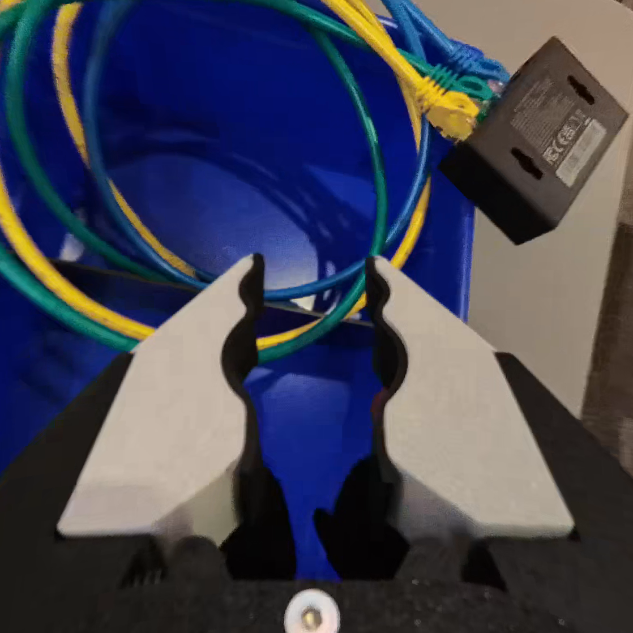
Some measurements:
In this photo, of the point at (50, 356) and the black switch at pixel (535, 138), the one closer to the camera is the black switch at pixel (535, 138).
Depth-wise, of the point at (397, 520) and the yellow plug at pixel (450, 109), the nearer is the point at (397, 520).
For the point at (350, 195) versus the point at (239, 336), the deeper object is the point at (350, 195).
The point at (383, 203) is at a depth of 22.3 cm.
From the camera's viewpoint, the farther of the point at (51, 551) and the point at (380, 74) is the point at (380, 74).
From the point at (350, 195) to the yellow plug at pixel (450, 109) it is 12.3 cm.
